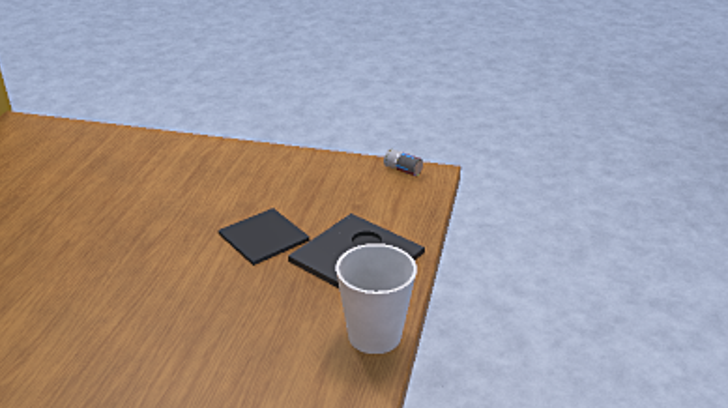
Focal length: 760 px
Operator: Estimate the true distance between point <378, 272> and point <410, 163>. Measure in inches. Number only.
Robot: 12
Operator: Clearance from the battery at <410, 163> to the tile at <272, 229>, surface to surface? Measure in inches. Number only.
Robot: 7
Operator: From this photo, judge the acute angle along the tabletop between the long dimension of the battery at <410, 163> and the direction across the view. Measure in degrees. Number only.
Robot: 35
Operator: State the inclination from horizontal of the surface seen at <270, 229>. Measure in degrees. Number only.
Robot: 0
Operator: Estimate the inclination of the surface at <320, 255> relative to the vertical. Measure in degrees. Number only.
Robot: 90
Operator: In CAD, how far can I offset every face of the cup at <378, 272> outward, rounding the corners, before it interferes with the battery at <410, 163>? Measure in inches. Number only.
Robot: 11
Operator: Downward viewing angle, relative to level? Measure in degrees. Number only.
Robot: 33
